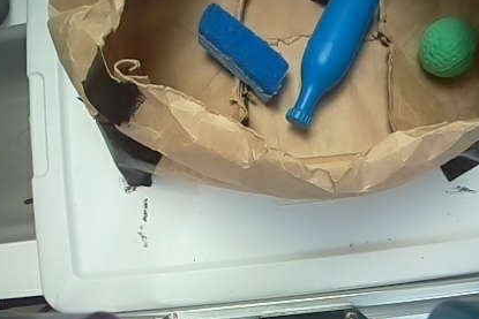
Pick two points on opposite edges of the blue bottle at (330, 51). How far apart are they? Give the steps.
Actual size: about 3.1 cm
Endpoints: (310, 41), (351, 62)
Size in the image = sqrt((351 - 310)^2 + (62 - 41)^2) = 46 px
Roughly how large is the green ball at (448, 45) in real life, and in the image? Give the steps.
Actual size: about 3.9 cm
Endpoints: (448, 17), (448, 76)
Size in the image = 76 - 17 = 59 px
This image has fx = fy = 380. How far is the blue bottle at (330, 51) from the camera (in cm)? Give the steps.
Distance = focal length * actual size / size in the image = 380 * 3.1 / 46 = 25.6 cm
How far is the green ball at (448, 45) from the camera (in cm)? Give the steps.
Distance = focal length * actual size / size in the image = 380 * 3.9 / 59 = 25.1 cm
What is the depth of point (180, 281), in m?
0.27
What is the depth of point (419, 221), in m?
0.27
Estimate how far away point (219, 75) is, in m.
0.28
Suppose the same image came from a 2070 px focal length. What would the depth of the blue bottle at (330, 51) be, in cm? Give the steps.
Distance = focal length * actual size / size in the image = 2070 * 3.1 / 46 = 139.5 cm
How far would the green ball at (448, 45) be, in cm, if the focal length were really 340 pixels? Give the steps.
Distance = focal length * actual size / size in the image = 340 * 3.9 / 59 = 22.5 cm
